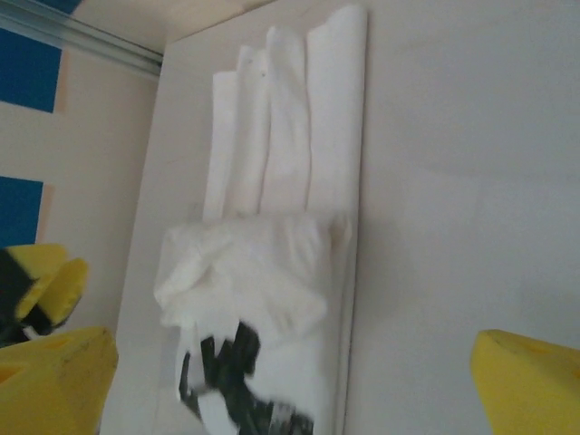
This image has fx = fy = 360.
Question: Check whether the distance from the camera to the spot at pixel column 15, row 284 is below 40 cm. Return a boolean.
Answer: True

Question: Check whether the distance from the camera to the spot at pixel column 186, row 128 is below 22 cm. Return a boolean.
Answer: False

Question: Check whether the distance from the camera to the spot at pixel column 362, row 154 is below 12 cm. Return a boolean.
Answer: False

